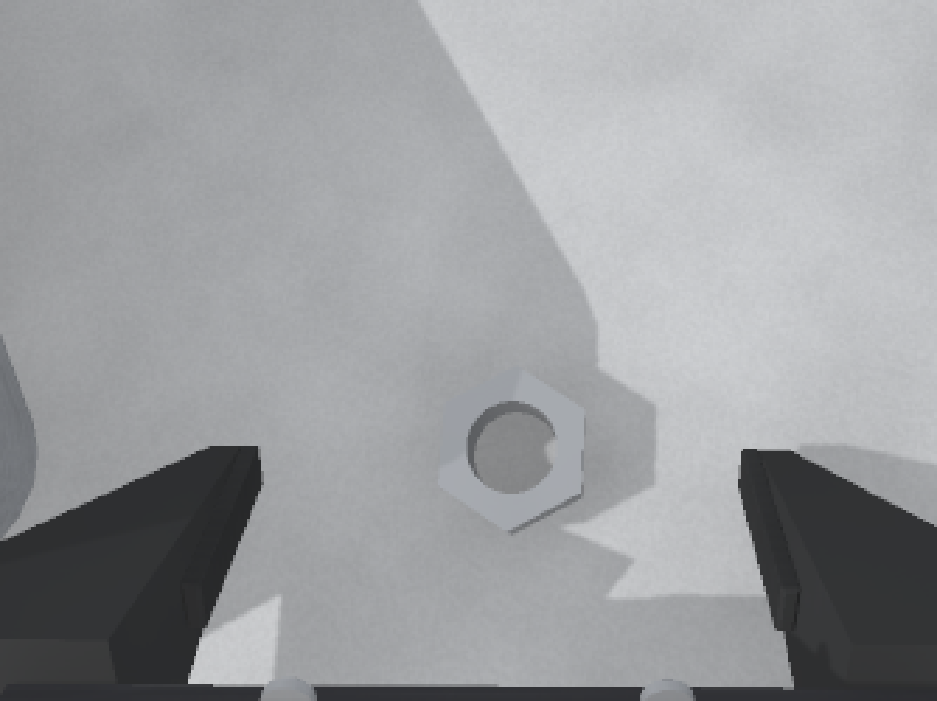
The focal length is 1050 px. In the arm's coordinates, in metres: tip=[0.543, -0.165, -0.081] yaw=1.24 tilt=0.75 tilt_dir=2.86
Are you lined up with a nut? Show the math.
Nut: pixel (497, 405)
Going straight down, the gripper lands at: (505, 471)
Error right in the image: about 0.000 m
Error up in the image: about 0.009 m
Image right, in the arm's axes = (cos(yaw), sin(yaw)) = (cos(1.24), sin(1.24)) = (0.325, 0.946)
Image up, in the arm's axes = (-sin(yaw), cos(yaw)) = (-0.946, 0.325)
Move = error right * image right + error up * image up = 0.000 * (0.325, 0.946) + 0.009 * (-0.946, 0.325) = (-0.009, 0.003) m
New position = tip + move = (0.543, -0.165) + (-0.009, 0.003) = (0.534, -0.162) m
Length of the move = sqrt((-0.009)^2 + 0.003^2) = 0.009 m
Lined up (within 0.02 m)? 0.009 < 0.02, so yes
